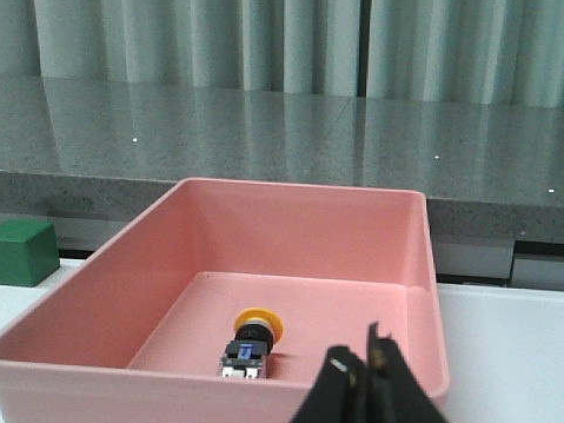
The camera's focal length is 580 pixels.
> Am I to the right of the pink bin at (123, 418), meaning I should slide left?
Yes
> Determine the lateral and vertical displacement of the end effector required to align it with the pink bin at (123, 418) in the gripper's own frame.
4.7 inches left and 4.8 inches down
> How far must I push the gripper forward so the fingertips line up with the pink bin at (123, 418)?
5.7 inches
